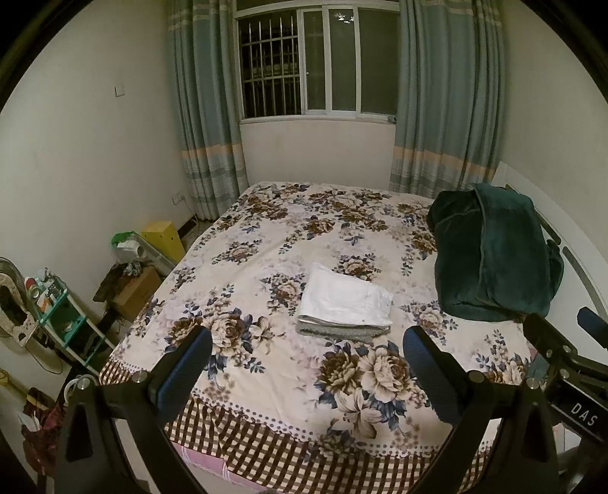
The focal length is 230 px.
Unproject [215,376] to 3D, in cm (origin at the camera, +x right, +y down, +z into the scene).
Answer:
(-29.0, 38.0, 62.2)

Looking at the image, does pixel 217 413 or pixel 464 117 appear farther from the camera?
pixel 464 117

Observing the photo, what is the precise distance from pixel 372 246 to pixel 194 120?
188.0 centimetres

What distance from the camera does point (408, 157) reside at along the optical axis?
4.956ft

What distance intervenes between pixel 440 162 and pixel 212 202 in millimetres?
2129

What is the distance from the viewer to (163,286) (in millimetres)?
939

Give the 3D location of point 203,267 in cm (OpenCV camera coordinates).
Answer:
(-49.4, 5.6, 102.6)

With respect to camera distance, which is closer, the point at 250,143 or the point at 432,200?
the point at 432,200

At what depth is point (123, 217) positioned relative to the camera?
143.9cm

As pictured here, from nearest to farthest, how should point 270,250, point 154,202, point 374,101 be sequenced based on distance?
1. point 270,250
2. point 374,101
3. point 154,202

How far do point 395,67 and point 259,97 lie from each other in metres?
1.25

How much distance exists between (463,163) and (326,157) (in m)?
1.14

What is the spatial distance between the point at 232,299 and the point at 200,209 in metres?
1.75

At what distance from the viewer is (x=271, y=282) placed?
0.94 metres

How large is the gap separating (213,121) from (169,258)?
1.24 meters

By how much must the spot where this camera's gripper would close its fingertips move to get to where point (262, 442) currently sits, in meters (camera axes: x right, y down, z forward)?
(-0.120, 0.463, 0.333)

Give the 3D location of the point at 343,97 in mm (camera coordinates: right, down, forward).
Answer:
(293, -1275, 1548)

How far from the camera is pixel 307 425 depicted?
0.51 meters

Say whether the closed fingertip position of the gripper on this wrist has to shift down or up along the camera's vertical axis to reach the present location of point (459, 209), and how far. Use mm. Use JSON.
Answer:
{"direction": "up", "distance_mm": 259}

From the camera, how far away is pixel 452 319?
75.8 centimetres

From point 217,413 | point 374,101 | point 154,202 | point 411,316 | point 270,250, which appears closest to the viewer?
point 217,413

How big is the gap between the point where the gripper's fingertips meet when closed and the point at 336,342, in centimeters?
65.5

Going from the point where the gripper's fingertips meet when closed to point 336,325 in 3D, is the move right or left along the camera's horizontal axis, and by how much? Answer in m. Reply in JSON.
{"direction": "right", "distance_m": 0.092}

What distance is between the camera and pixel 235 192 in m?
2.08

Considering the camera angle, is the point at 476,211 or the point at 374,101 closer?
the point at 476,211

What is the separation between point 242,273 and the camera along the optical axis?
98.5 centimetres

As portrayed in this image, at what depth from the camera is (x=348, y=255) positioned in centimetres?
106.4
